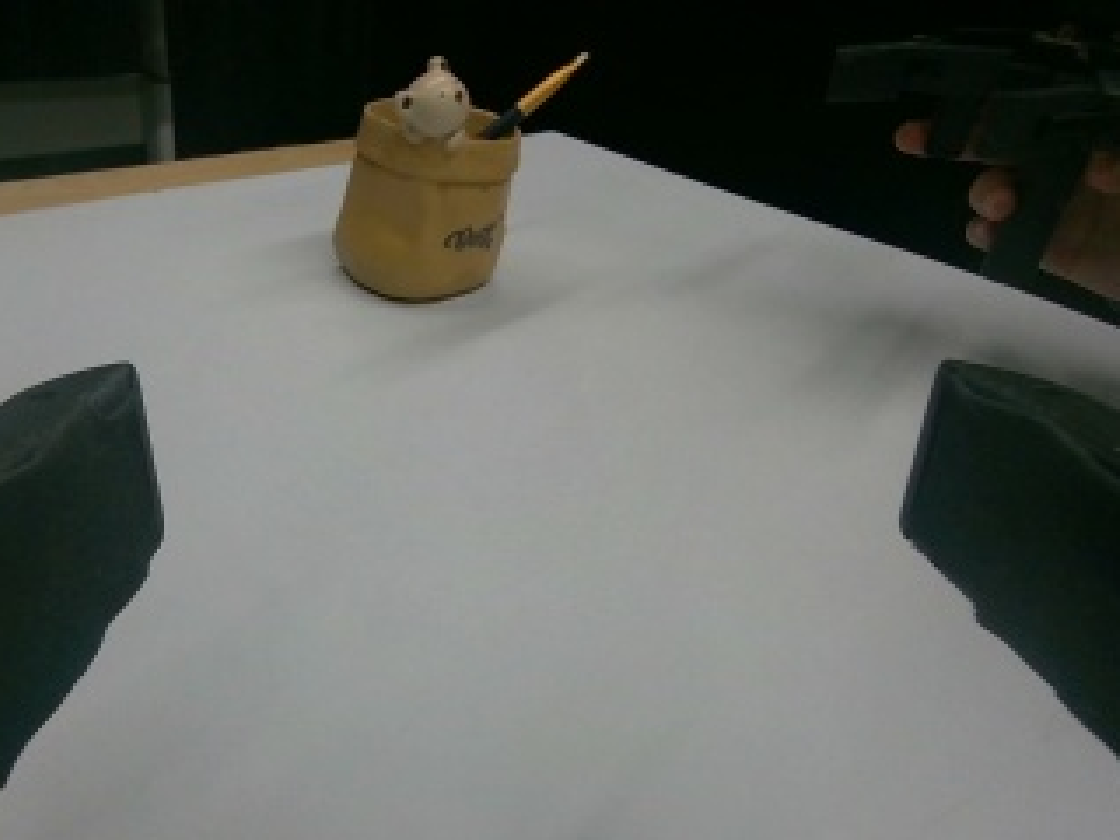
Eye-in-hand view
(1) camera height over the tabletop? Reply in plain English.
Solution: The lens's height over the tabletop is 6.4 inches.
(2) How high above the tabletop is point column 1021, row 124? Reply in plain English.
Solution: Point column 1021, row 124 is 5.2 inches above the tabletop.
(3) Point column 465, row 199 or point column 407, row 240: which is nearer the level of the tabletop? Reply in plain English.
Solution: The one that's lower is point column 407, row 240.
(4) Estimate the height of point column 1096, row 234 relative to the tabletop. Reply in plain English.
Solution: Measured up from the tabletop, point column 1096, row 234 is at 3.3 inches.
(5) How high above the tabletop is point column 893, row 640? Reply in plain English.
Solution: Point column 893, row 640 is 0.0 inches above the tabletop.
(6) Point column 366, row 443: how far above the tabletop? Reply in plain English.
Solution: Relative to the tabletop, the height of point column 366, row 443 is 0.0 inches.
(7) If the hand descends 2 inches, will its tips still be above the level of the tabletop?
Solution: yes
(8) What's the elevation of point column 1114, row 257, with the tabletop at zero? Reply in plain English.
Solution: Relative to the tabletop, the height of point column 1114, row 257 is 3.0 inches.
